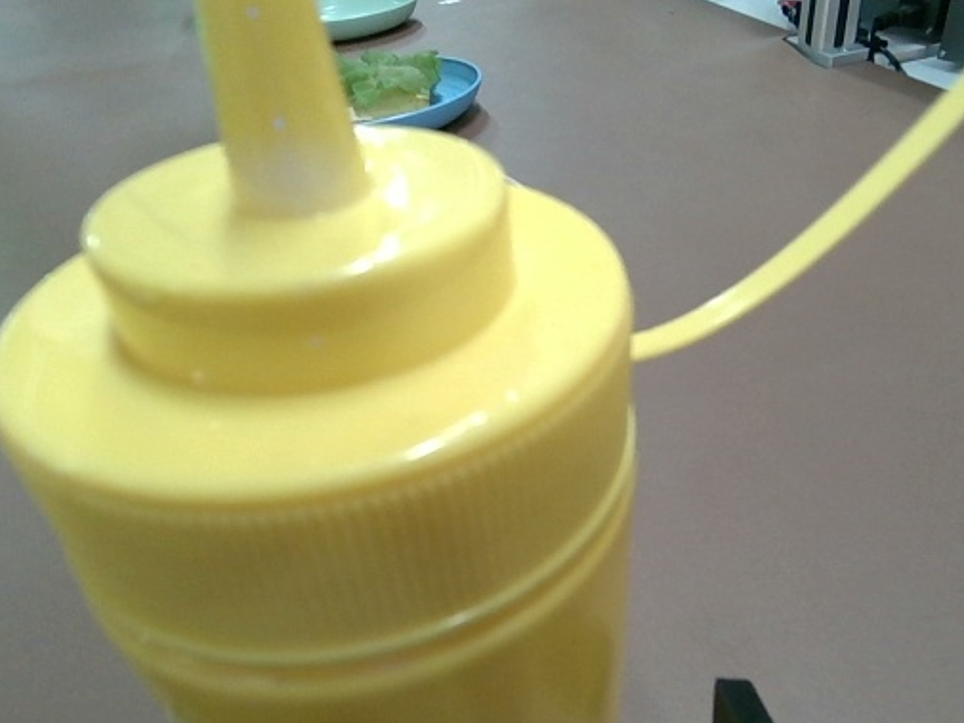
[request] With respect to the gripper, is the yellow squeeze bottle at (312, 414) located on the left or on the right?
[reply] left
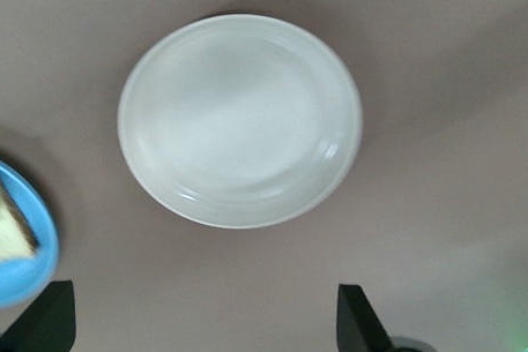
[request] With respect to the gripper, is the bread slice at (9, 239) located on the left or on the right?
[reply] left
